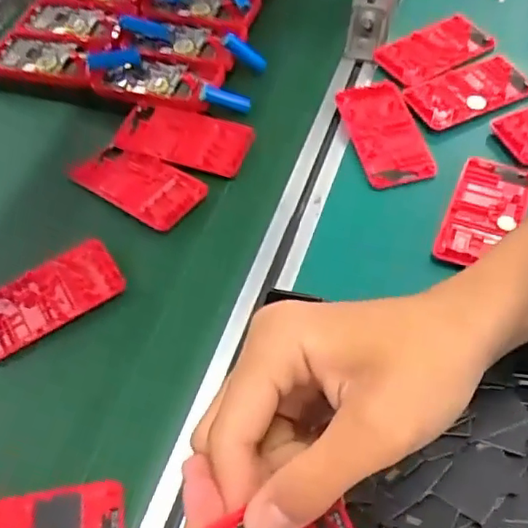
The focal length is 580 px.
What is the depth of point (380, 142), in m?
0.534
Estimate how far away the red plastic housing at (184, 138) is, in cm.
54.5
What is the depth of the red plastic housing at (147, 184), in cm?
52.3
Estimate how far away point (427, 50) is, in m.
0.586
